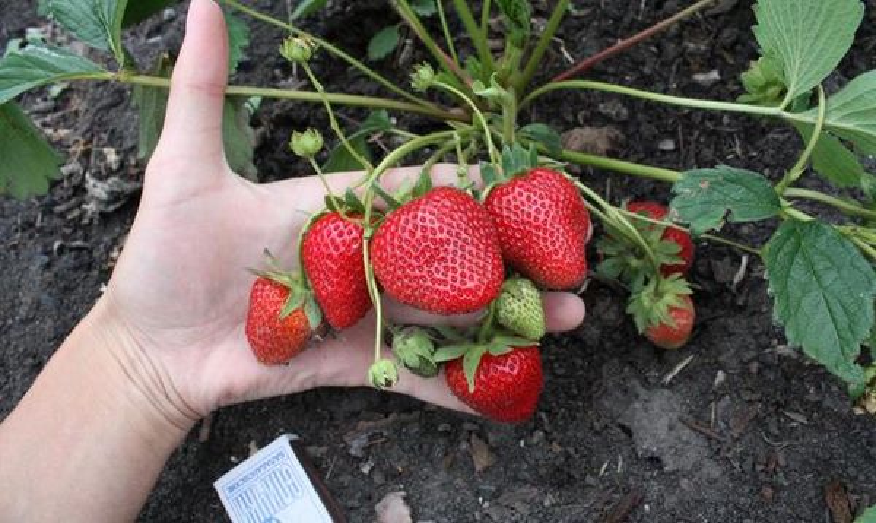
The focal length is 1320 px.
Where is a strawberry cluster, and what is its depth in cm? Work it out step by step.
Position in the image: (440, 279)
Edges: (250, 306), (586, 265)
Size in pixels = √((586 - 250)² + (306 - 265)²) = 338 px
True size ≈ 13.5 cm
Distance from the camera = focal length × true size / size in pixels = 1320 × 13.5 / 338 = 52.7 cm
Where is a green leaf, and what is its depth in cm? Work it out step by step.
Position in the image: (822, 294)
Edges: (794, 221), (854, 383)
Size in pixels = √((854 - 794)² + (383 - 221)²) = 173 px
True size ≈ 6.5 cm
Distance from the camera = focal length × true size / size in pixels = 1320 × 6.5 / 173 = 49.6 cm
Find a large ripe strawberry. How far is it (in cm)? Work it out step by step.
Position in the image: (440, 253)
Edges: (377, 231), (502, 276)
Size in pixels = √((502 - 377)² + (276 - 231)²) = 133 px
True size ≈ 5.1 cm
Distance from the camera = focal length × true size / size in pixels = 1320 × 5.1 / 133 = 50.6 cm
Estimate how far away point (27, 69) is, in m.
0.575
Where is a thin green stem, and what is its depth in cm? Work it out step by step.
Position in the image: (292, 95)
Edges: (82, 78), (465, 119)
Size in pixels = √((465 - 82)² + (119 - 78)²) = 385 px
True size ≈ 17.9 cm
Distance from the camera = focal length × true size / size in pixels = 1320 × 17.9 / 385 = 61.4 cm
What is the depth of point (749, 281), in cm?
64.0
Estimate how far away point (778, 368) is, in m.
0.621
